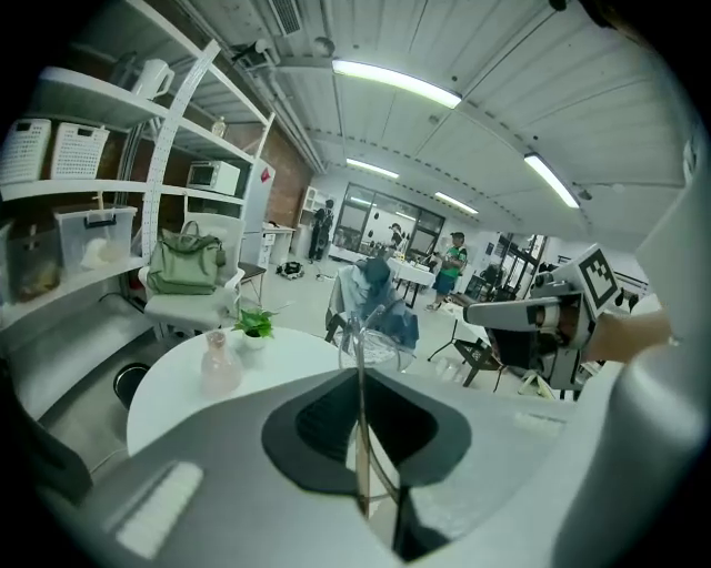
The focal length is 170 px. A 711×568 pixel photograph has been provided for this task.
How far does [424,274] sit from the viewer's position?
251.9cm

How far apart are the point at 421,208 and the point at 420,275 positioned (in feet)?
8.58

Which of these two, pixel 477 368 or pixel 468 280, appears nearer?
pixel 477 368

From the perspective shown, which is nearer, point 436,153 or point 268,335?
point 268,335

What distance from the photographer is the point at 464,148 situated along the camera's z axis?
1819 mm

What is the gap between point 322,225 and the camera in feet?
12.14

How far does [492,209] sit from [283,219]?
496.3 centimetres

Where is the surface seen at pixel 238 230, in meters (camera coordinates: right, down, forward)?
(-0.760, -0.355, 0.918)

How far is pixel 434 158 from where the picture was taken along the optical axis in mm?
2423

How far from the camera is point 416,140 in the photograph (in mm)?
2131

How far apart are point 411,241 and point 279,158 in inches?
143.83

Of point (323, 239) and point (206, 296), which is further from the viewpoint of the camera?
point (323, 239)

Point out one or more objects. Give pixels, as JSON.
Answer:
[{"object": "thin-framed glasses", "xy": [370, 336]}]

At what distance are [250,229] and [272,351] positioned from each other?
6.095 feet

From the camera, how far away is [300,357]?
38.1 cm

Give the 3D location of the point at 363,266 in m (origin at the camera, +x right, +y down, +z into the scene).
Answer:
(0.040, -0.106, 0.953)

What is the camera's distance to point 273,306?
1.68 m

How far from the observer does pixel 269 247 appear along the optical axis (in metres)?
2.41
